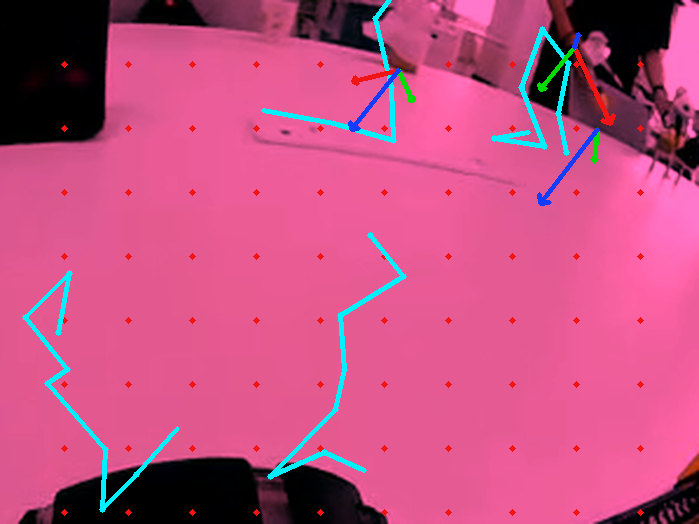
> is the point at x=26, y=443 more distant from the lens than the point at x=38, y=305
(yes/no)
No
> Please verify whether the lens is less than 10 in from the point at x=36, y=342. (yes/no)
Yes
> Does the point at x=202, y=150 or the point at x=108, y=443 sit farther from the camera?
The point at x=202, y=150
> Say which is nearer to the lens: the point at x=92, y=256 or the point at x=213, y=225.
The point at x=92, y=256
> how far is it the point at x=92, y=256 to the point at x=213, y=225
3.1 in
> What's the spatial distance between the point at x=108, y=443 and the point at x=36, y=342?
2.5 in
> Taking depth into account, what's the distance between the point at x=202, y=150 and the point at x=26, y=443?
11.1 in
